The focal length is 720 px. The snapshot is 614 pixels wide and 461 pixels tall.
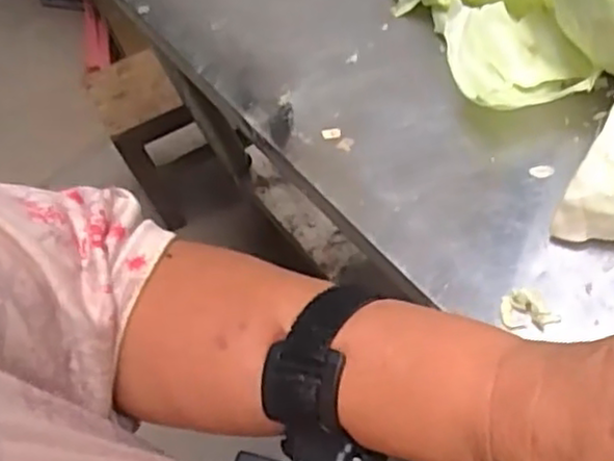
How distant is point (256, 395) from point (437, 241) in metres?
0.121

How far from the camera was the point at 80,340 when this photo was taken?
0.315 m

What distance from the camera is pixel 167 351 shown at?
318 mm

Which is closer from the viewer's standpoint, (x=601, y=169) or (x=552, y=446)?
(x=552, y=446)

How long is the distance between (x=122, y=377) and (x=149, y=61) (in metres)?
1.076

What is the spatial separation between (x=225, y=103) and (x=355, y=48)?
91mm

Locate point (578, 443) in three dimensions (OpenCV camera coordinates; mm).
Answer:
(93, 74, 234)

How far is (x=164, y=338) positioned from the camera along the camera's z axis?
32.0cm

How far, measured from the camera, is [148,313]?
32.7 cm

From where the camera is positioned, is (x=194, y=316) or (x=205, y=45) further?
(x=205, y=45)

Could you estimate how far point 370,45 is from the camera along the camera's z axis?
18.43 inches

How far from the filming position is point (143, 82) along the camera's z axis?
52.48 inches

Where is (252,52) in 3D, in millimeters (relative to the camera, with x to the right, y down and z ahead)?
(-32, -117, 490)

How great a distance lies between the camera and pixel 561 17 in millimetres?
376

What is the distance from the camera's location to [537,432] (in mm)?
246

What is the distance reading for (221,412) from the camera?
1.049ft

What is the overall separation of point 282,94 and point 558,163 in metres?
0.178

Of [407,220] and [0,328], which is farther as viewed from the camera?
[407,220]

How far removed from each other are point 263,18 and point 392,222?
0.204 meters

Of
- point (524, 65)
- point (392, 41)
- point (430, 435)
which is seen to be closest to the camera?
point (430, 435)

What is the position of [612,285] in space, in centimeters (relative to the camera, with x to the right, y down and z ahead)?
(14.7, 2.7, 32.6)

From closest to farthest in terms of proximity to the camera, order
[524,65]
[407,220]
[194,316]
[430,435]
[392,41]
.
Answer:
[430,435]
[194,316]
[407,220]
[524,65]
[392,41]

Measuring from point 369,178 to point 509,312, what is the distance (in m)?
0.116
